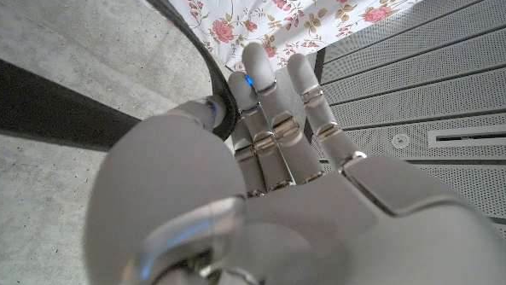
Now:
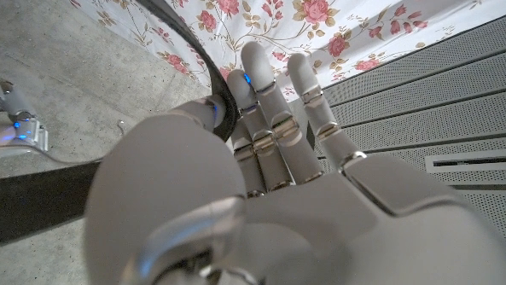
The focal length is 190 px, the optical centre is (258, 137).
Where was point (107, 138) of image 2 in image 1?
[95, 93]
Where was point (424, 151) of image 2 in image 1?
[427, 126]
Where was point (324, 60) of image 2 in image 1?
[330, 8]
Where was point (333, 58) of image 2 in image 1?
[339, 4]
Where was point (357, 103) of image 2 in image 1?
[362, 77]
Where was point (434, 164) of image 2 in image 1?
[437, 139]
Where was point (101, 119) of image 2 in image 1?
[88, 72]
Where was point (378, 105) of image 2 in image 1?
[384, 78]
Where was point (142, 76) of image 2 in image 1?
[133, 29]
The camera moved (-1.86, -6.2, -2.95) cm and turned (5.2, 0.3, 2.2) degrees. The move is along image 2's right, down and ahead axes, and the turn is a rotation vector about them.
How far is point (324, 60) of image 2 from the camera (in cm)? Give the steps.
Match in image 1: (330, 8)
Lens distortion: small, but non-square pixels can throw off triangulation
Depth ≈ 53.5 cm
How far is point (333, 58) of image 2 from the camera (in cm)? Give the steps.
Match in image 1: (339, 4)
Lens distortion: small, but non-square pixels can throw off triangulation
Depth ≈ 51.7 cm
